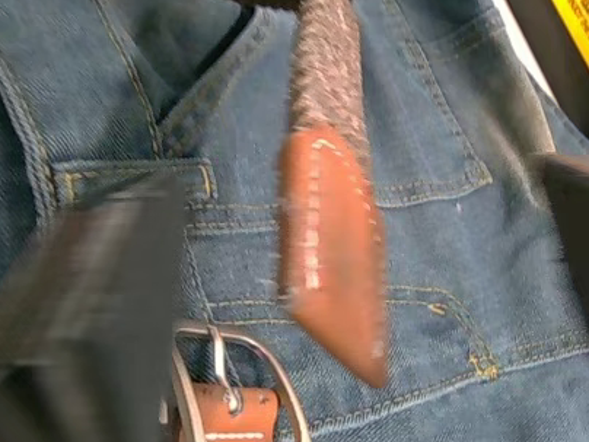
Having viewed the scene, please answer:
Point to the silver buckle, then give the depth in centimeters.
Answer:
(241, 419), 14.3 centimeters

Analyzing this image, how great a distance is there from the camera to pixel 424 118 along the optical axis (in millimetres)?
296

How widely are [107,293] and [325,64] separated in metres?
0.057

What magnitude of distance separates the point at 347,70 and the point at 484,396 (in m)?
0.164

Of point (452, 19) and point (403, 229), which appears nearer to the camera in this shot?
point (403, 229)

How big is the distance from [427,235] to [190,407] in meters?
0.151

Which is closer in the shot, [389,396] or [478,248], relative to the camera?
[389,396]

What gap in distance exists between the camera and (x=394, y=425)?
0.191m

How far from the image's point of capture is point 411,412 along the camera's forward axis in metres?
0.199

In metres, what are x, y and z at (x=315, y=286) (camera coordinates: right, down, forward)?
(0.003, 0.008, 0.072)

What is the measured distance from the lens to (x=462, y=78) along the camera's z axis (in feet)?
1.113

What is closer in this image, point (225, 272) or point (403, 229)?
point (225, 272)

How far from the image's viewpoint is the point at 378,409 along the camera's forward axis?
190mm

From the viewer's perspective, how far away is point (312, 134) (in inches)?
3.30

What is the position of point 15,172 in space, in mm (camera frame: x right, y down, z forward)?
(-69, -12, 142)

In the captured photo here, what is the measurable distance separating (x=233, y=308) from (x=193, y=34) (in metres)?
0.101

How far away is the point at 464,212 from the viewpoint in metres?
0.279

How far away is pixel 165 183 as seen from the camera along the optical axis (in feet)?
0.286
